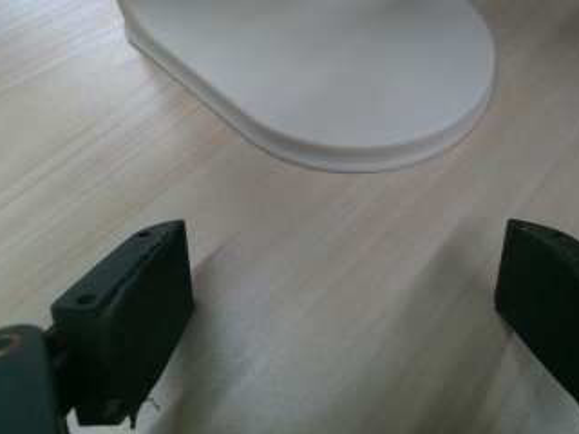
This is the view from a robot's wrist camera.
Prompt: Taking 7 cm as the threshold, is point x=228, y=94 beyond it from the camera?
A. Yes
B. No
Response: A

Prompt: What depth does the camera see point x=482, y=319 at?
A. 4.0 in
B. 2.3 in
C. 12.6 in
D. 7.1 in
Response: A

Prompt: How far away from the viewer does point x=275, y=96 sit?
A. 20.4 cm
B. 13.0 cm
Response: B

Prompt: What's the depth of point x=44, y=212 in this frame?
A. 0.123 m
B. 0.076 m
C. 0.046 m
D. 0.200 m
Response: A

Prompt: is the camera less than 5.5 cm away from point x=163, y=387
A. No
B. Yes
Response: A

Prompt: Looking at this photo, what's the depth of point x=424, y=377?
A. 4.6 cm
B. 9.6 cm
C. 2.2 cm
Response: B

